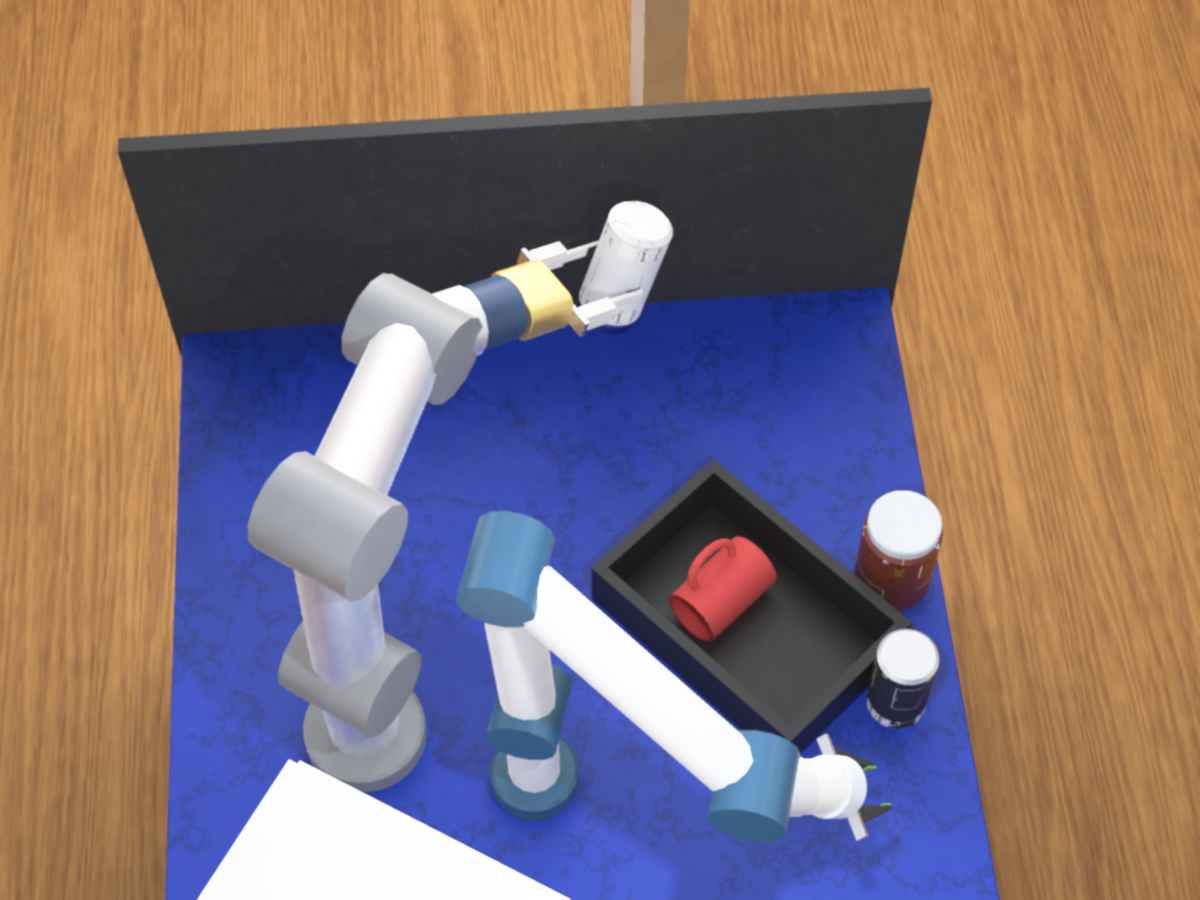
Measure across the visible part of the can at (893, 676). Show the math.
Physical size ≈ 6.4 cm
Endpoints: (873, 670), (931, 687)
Size in pixels = √((931 - 873)² + (687 - 670)²) = 60 px
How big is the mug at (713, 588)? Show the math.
Physical size ≈ 12.3 cm
Endpoints: (680, 620), (757, 548)
Size in pixels = √((757 - 680)² + (620 - 548)²) = 105 px
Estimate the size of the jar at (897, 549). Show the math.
Physical size ≈ 13.0 cm
Endpoints: (884, 599), (913, 492)
Size in pixels = √((913 - 884)² + (599 - 492)²) = 111 px
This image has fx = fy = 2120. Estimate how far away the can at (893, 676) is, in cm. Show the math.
Distance from the camera = focal length × physical size / size in pixels = 2120 × 6.4 / 60 = 226.1 cm
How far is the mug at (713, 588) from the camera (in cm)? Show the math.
Distance from the camera = focal length × physical size / size in pixels = 2120 × 12.3 / 105 = 248.3 cm
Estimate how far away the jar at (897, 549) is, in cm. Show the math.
Distance from the camera = focal length × physical size / size in pixels = 2120 × 13.0 / 111 = 248.3 cm
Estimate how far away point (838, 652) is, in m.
2.395
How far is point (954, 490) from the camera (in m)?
3.319
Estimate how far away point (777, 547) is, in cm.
243.8
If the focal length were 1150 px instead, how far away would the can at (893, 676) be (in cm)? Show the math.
Distance from the camera = focal length × physical size / size in pixels = 1150 × 6.4 / 60 = 122.7 cm
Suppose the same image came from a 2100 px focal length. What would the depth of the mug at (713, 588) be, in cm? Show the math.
Distance from the camera = focal length × physical size / size in pixels = 2100 × 12.3 / 105 = 246.0 cm
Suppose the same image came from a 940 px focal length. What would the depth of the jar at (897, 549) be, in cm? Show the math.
Distance from the camera = focal length × physical size / size in pixels = 940 × 13.0 / 111 = 110.1 cm
